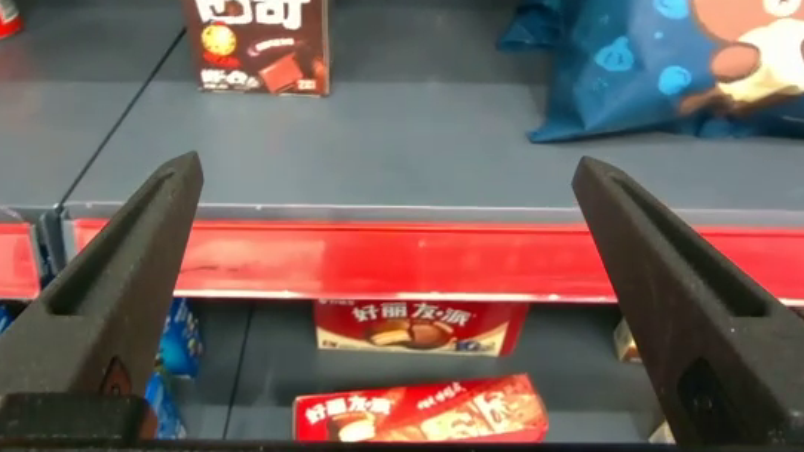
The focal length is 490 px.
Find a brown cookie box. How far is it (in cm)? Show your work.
Pixel: (255, 0)
Endpoints: (184, 7), (327, 7)
Size in pixels = 327 - 184 = 143 px
True size: about 9.1 cm
Depth = focal length * true size / size in pixels = 490 * 9.1 / 143 = 31.2 cm
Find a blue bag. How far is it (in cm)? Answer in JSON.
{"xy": [687, 28], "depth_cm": 24.9}
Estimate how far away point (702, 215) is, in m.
0.243
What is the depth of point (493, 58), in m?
0.390
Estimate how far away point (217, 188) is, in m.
0.257
